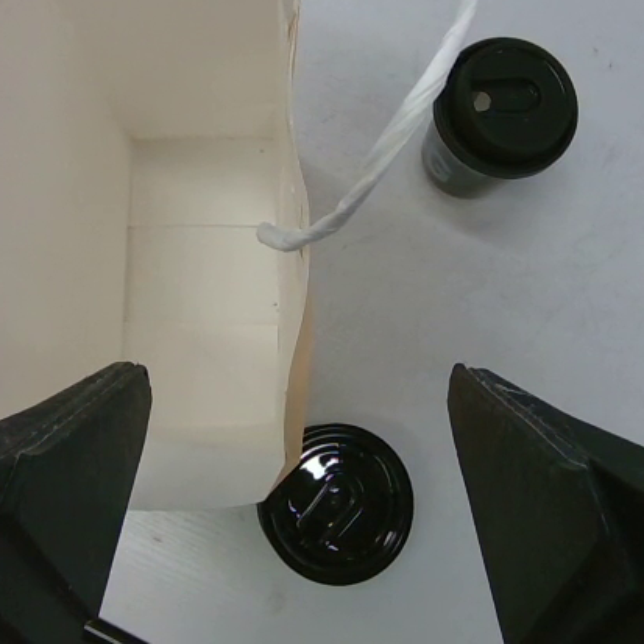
Starting at the middle of the photo, does the path to the paper bag at (55, 253) head away from or towards the right border?
[1] away from
[2] towards
1
From which side should air be blown at the paper bag at (55, 253) to move it toward the photo's middle, right or left?
[1] right
[2] left
2
